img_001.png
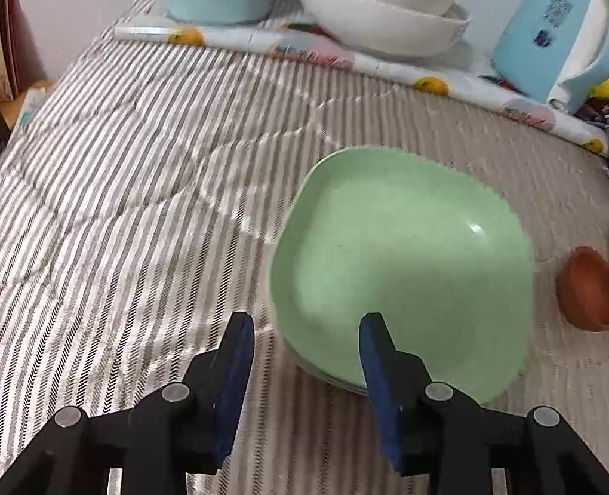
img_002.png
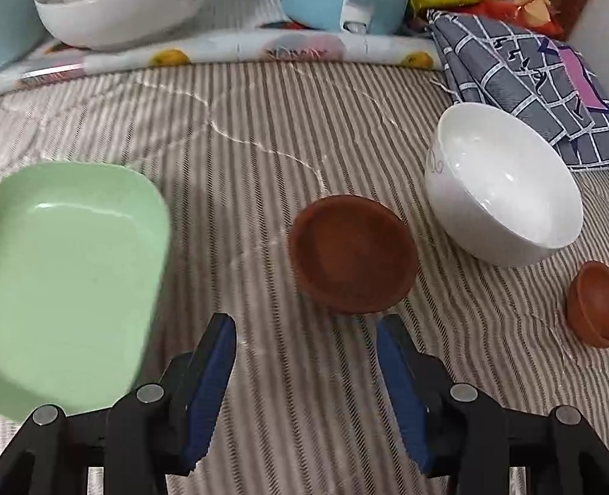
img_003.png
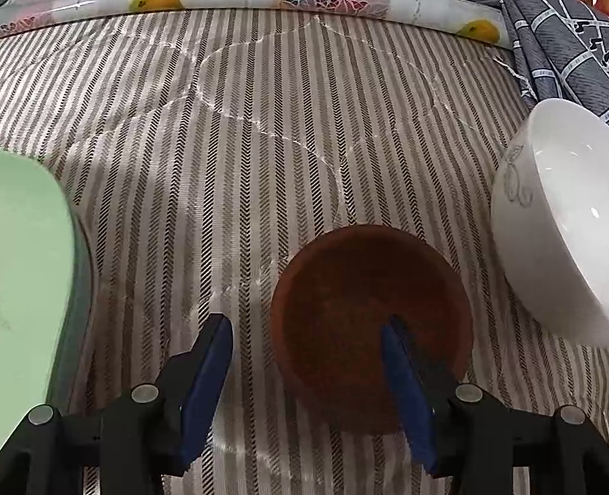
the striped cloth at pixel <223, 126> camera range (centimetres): 17
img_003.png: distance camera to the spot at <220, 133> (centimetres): 17
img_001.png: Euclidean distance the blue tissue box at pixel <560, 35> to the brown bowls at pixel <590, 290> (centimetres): 29
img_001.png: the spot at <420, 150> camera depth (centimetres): 29
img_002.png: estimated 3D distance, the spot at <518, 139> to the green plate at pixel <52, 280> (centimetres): 33
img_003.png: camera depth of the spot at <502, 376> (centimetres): 14
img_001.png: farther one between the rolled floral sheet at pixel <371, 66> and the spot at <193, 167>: rolled floral sheet at pixel <371, 66>
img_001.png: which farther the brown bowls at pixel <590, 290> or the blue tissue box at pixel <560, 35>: blue tissue box
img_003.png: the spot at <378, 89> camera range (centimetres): 20
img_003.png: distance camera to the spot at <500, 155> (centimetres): 20
